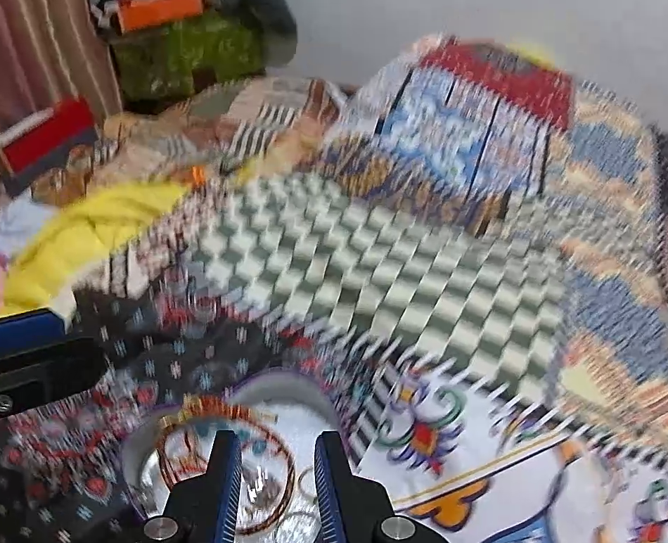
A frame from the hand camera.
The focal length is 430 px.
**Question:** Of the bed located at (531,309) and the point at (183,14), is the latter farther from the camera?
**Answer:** Yep

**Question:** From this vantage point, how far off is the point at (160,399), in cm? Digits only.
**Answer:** 21.7

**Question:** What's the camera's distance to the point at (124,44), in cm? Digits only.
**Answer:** 132.0

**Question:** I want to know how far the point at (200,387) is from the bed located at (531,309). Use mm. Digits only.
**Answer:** 197

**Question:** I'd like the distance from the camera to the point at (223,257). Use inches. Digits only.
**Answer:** 11.0

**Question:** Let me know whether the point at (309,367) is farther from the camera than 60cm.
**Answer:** Nope

